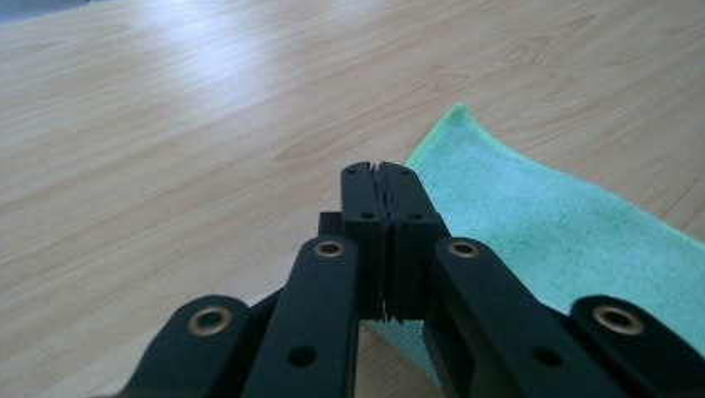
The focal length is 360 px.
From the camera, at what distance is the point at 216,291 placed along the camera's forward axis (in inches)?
6.65

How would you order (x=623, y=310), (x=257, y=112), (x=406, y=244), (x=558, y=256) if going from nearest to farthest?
(x=623, y=310) < (x=406, y=244) < (x=558, y=256) < (x=257, y=112)

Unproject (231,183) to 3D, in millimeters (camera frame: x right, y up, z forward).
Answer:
(-67, 9, 202)

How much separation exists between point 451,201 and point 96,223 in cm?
18.8

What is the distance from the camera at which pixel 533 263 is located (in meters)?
0.189

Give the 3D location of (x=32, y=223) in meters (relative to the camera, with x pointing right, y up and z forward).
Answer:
(-0.160, -0.012, 0.180)

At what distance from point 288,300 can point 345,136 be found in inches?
6.87

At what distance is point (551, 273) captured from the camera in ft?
0.614

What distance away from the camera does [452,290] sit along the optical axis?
0.067 metres

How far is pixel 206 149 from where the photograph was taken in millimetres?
213

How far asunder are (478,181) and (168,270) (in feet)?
0.570

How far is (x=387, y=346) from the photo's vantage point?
0.530ft

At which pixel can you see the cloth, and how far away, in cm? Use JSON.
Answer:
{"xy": [550, 219], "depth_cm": 20.4}

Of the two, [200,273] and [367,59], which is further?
[367,59]

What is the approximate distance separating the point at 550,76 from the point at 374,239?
0.263 metres

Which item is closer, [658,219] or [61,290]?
[61,290]

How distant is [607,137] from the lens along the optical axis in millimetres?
245

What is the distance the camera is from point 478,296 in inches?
2.49
